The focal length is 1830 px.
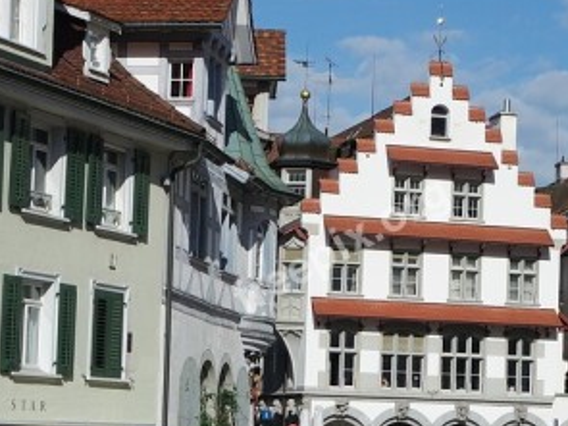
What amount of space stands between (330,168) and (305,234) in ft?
38.8

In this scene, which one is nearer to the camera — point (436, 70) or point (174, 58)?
point (174, 58)

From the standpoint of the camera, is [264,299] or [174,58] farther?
[264,299]

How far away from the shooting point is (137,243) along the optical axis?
31392 millimetres

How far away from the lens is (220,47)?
35856 millimetres

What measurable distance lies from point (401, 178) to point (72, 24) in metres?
35.0

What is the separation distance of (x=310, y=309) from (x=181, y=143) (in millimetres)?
31994

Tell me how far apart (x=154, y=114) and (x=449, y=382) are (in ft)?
115

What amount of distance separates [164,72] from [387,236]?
30381mm

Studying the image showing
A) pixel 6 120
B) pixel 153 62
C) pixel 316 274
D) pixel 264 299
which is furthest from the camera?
pixel 316 274

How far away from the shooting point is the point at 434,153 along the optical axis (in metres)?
64.8

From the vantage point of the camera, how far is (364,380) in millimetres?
63964

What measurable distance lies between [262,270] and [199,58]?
9.10m

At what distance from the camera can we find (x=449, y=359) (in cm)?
6490

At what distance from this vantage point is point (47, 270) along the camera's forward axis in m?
28.7

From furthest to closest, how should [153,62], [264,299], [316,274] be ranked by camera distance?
[316,274] → [264,299] → [153,62]

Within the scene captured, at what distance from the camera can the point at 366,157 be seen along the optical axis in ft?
214

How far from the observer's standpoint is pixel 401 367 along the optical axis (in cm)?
6448

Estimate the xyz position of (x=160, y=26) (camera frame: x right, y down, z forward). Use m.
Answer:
(-2.28, -3.46, 34.46)

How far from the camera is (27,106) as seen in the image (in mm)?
28123

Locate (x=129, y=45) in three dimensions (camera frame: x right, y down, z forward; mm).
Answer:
(-2899, -3154, 35037)

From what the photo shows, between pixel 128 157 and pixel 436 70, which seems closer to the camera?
pixel 128 157

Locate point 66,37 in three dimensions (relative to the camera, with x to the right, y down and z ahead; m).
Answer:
(-3.61, -2.91, 30.94)
